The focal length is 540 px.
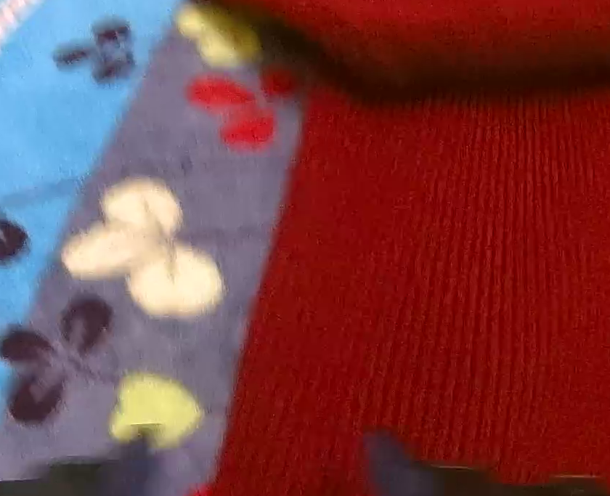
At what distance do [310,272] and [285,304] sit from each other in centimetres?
1.9

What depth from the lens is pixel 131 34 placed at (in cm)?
30.7

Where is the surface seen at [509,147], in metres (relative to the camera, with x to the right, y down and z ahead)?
(0.111, -0.056, 0.277)

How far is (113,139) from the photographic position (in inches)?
10.61

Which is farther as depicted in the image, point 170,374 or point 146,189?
point 146,189

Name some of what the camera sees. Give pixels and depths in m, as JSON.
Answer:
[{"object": "dark red knitted sweater", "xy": [558, 271], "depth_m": 0.247}]

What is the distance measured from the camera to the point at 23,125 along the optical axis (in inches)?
10.69

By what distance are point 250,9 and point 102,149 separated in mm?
125

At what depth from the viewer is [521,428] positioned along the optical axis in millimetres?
212

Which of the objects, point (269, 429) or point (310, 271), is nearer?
point (269, 429)

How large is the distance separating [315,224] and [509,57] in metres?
0.148

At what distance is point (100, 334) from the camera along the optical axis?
228mm

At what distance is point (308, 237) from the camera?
247 mm

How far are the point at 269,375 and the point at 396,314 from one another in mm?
61

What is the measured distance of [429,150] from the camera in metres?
0.271

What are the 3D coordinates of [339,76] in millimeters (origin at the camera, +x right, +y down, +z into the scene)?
(20, -96, 292)

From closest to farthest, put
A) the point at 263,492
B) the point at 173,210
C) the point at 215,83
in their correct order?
the point at 263,492
the point at 173,210
the point at 215,83

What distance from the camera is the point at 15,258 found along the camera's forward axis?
23.7 cm
